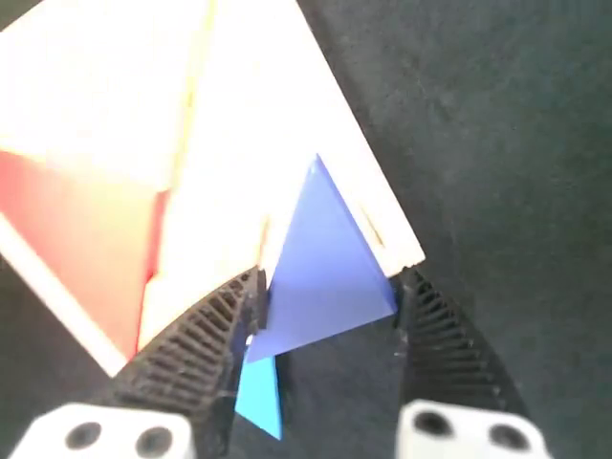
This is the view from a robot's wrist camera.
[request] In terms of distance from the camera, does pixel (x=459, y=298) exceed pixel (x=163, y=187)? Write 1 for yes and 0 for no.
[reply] 1
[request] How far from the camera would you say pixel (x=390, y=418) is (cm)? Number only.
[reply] 19
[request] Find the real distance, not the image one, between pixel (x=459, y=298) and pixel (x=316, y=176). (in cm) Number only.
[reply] 9
